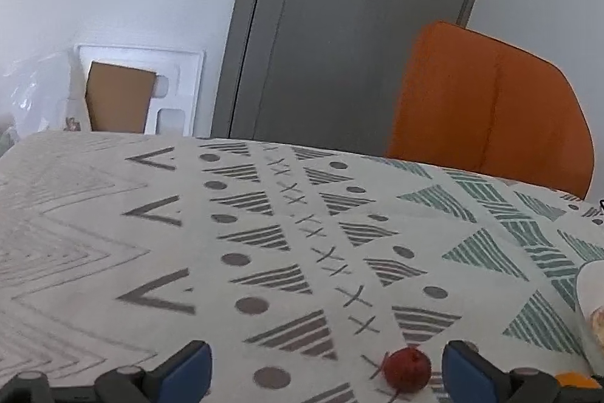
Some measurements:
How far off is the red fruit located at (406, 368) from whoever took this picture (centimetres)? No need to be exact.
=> 22
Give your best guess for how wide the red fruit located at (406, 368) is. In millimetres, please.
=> 24
